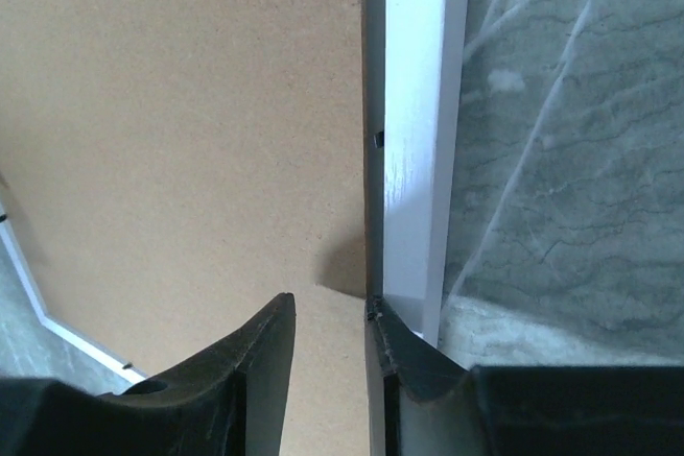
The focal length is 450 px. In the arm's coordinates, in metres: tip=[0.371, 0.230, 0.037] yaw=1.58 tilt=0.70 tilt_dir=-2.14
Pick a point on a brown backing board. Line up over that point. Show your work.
Brown backing board: at (161, 112)
Going straight down, the gripper lands at: (350, 285)
Error right in the picture ≈ -0.086 m
Error up in the picture ≈ 0.050 m
Picture right, in the arm's axes = (cos(yaw), sin(yaw)) = (cos(1.58), sin(1.58)) = (-0.009, 1.000)
Picture up, in the arm's axes = (-sin(yaw), cos(yaw)) = (-1.000, -0.009)
Move = error right × picture right + error up × picture up = -0.086 × (-0.009, 1.000) + 0.050 × (-1.000, -0.009) = (-0.049, -0.086) m
New position = tip + move = (0.371, 0.230) + (-0.049, -0.086) = (0.322, 0.144) m
Distance to move = √((-0.049)² + (-0.086)²) = 0.099 m
Lined up before the move (within 0.02 m)? 0.099 ≥ 0.02, so no
